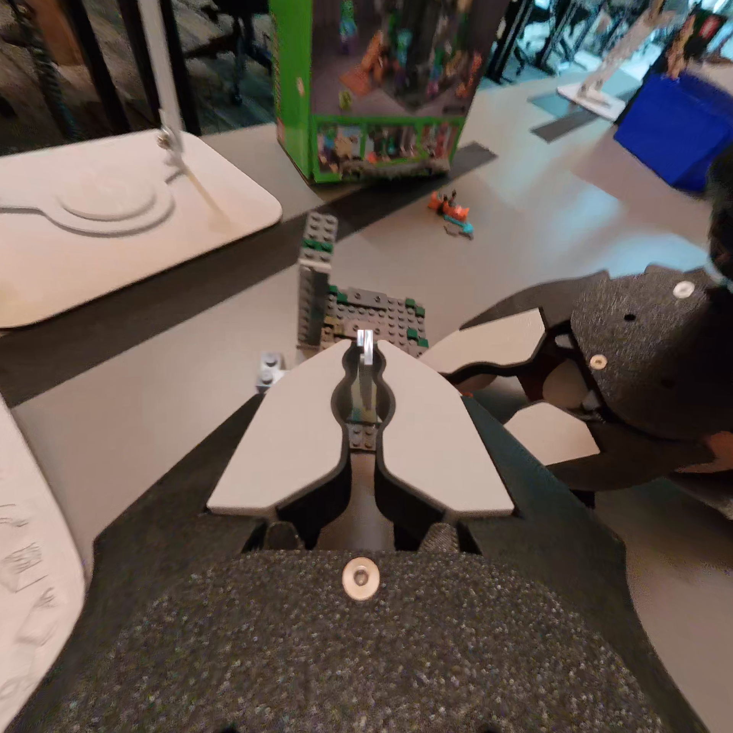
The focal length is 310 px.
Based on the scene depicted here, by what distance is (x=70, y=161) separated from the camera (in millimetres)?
253

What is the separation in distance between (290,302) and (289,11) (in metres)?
0.23

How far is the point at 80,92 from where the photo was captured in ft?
4.91

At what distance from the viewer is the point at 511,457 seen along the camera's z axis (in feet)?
0.25

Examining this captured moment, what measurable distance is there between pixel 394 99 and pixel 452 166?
149 millimetres

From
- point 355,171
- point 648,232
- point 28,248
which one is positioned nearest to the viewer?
point 28,248

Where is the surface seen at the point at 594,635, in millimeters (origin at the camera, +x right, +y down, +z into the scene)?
(33, 39, 44)

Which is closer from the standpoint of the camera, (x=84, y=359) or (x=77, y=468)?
(x=77, y=468)

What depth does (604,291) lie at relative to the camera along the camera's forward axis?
0.14m

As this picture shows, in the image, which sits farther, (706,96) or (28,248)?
(706,96)

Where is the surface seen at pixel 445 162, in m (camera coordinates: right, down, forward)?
(0.096, -0.247, 0.373)

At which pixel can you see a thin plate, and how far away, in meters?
(365,351), 0.128 meters

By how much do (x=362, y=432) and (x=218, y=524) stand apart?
0.436ft

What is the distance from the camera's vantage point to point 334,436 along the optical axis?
8.0 centimetres

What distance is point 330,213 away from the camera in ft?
0.99

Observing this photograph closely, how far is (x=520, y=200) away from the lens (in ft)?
1.32

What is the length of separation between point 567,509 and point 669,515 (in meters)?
0.23

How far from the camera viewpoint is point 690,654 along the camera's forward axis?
0.17m
